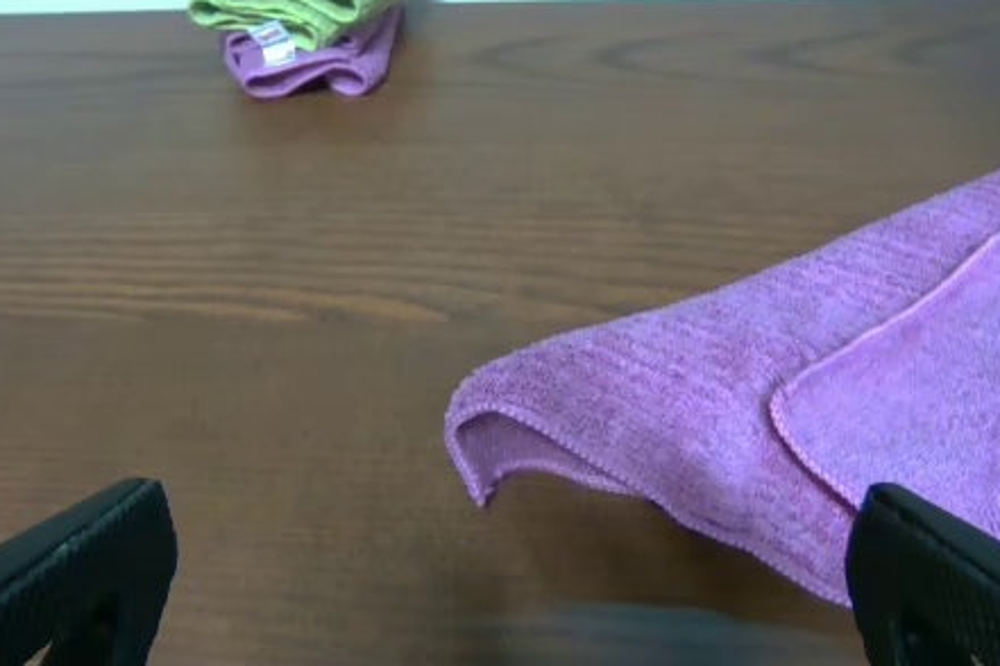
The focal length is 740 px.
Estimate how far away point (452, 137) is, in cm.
43.8
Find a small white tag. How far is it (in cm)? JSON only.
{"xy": [280, 50], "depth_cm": 45.5}
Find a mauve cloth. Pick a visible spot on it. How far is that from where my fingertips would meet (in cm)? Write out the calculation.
Where the fingertips would meet: at (498, 519), depth ~ 9.5 cm
Mauve cloth: at (350, 64), depth ~ 46.2 cm
Forward = object depth - fingertip depth = 46.2 - 9.5 = 36.7 cm
Right of the fingertips ~ -9.7 cm
Down from the fingertips ~ -15.6 cm
Straight-line distance = sqrt(forward**2 + right**2 + down**2) = sqrt(36.7**2 + (-9.7)**2 + (-15.6)**2) = 41.0 cm
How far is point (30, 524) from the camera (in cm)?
25.5
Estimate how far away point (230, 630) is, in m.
0.23
